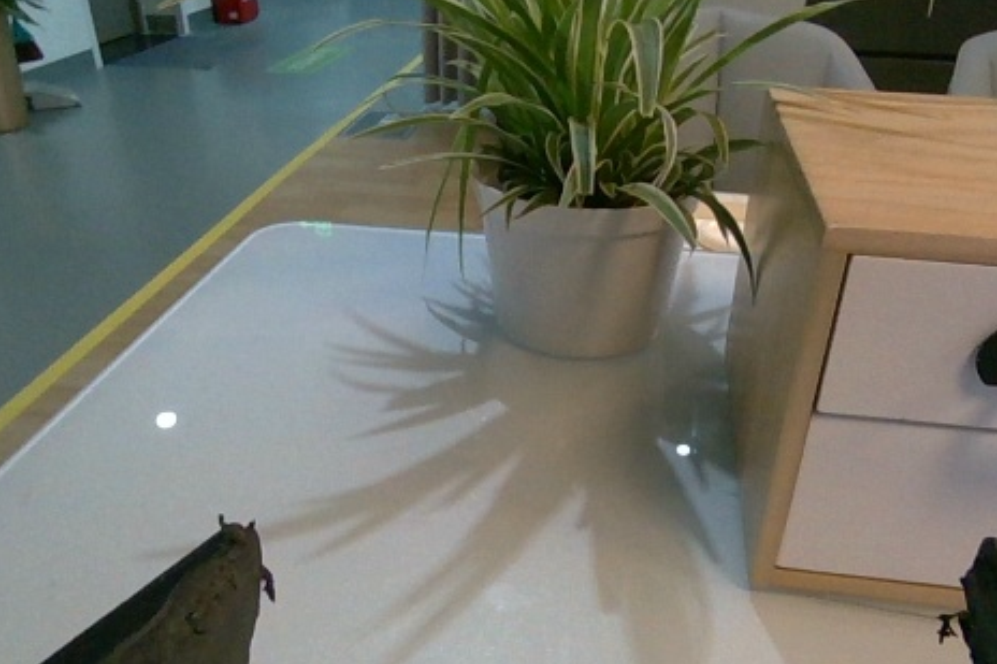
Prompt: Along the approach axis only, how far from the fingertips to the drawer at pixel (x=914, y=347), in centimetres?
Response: about 26 cm

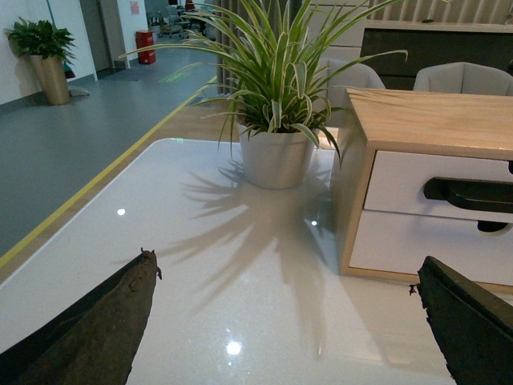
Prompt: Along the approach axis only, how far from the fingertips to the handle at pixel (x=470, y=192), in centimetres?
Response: about 23 cm

